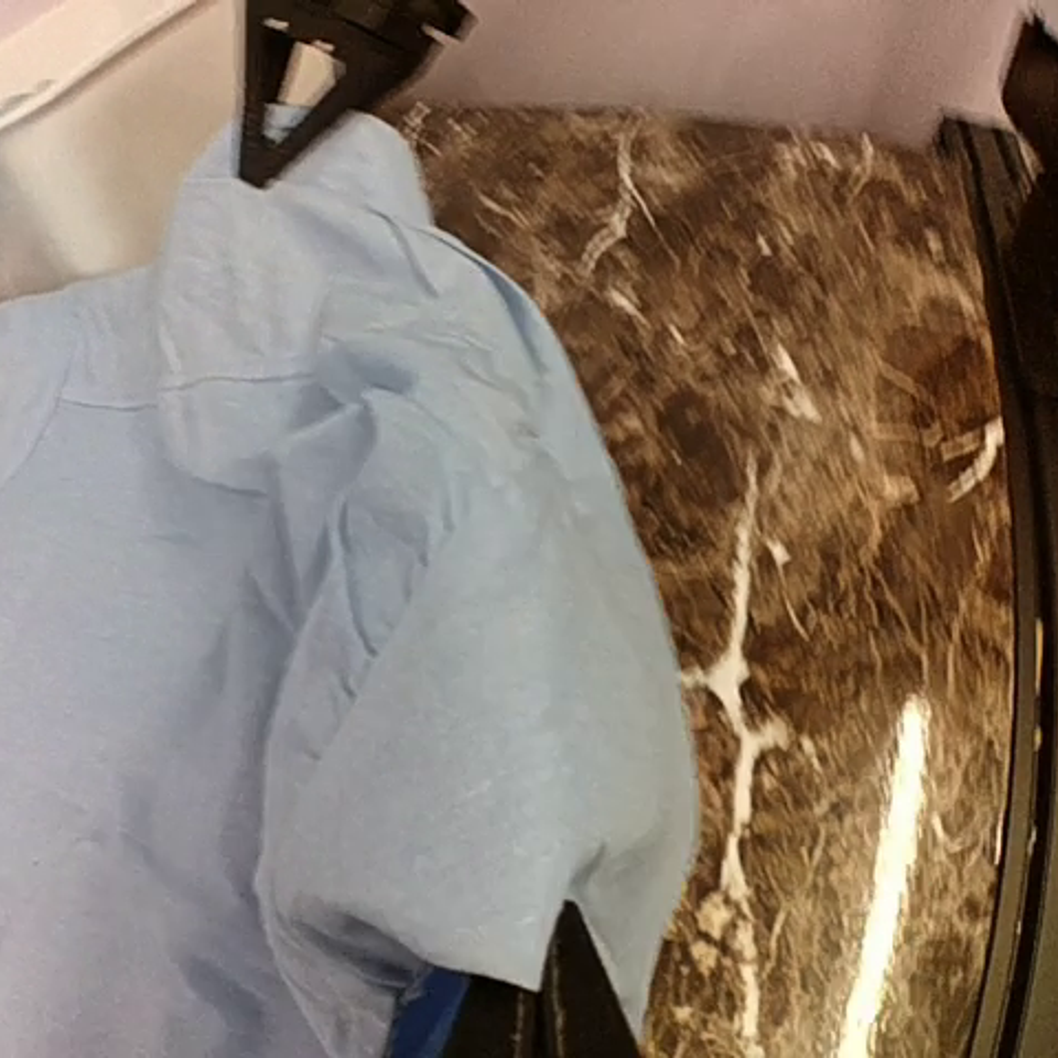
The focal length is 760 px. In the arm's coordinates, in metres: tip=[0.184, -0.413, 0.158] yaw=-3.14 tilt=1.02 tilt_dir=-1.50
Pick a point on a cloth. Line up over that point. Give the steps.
Cloth: pixel (82, 787)
Where the gripper would land: (587, 961)
Gap right in the image ≈ -0.205 m
Gap up in the image ≈ 0.055 m
Image right, in the arm's axes = (cos(yaw), sin(yaw)) = (cos(-3.14), sin(-3.14)) = (-1.000, -0.002)
Image up, in the arm's axes = (-sin(yaw), cos(yaw)) = (0.002, -1.000)
Move = gap right * image right + gap up * image up = -0.205 * (-1.000, -0.002) + 0.055 * (0.002, -1.000) = (0.205, -0.055) m
Target = tip + move = (0.184, -0.413) + (0.205, -0.055) = (0.389, -0.468) m
Distance to move = sqrt(0.205^2 + (-0.055)^2) = 0.212 m
Lined up already (within 0.02 m)? 0.212 >= 0.02, so no
